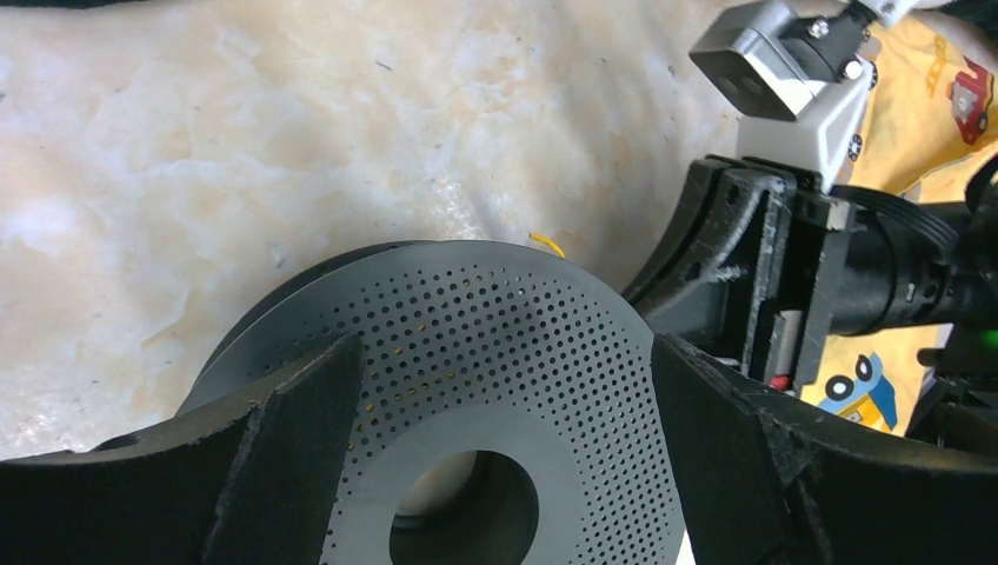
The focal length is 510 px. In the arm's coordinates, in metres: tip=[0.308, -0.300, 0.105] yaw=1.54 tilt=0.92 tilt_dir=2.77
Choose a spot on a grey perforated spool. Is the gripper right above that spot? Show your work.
Grey perforated spool: at (507, 346)
Going straight down, the gripper lands at: (478, 339)
Gap right in the image ≈ 0.010 m
Gap up in the image ≈ -0.004 m
Image right, in the arm's axes = (cos(yaw), sin(yaw)) = (cos(1.54), sin(1.54)) = (0.031, 1.000)
Image up, in the arm's axes = (-sin(yaw), cos(yaw)) = (-1.000, 0.031)
Move = gap right × image right + gap up × image up = 0.010 × (0.031, 1.000) + (-0.004) × (-1.000, 0.031) = (0.004, 0.010) m
Goal = tip + move = (0.308, -0.300) + (0.004, 0.010) = (0.312, -0.290) m
Length of the move = √(0.004² + 0.010²) = 0.011 m
Lined up (within 0.02 m)? 0.011 < 0.02, so yes
